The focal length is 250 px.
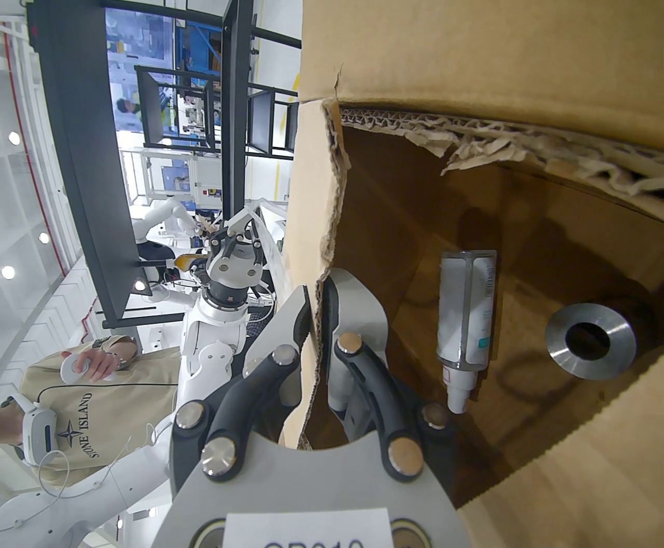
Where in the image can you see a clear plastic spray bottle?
[467,311]

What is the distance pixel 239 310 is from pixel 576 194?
390 mm

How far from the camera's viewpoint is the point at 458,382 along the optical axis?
0.682 feet

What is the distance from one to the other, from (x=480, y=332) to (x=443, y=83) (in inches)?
7.15

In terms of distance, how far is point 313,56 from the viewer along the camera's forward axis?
11.5 centimetres

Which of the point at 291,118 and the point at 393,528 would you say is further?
the point at 291,118

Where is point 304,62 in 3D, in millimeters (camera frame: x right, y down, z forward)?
(-13, -106, 122)

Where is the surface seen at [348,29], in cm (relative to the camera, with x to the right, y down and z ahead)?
(0.7, -9.5, 9.2)

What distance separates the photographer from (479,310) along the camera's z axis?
0.19m

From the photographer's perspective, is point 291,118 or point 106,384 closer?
point 106,384

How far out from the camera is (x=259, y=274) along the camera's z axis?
36.0 cm

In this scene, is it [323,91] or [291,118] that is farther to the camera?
[291,118]

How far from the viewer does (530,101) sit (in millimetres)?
53

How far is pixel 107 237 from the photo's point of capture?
60.4 centimetres

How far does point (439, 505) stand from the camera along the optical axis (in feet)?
0.16

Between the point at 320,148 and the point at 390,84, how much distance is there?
3.3 cm

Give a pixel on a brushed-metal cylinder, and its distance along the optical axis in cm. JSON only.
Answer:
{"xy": [591, 339], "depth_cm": 11.8}

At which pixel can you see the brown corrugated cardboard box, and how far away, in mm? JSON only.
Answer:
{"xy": [467, 51], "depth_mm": 62}

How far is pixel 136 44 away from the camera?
89.46 inches
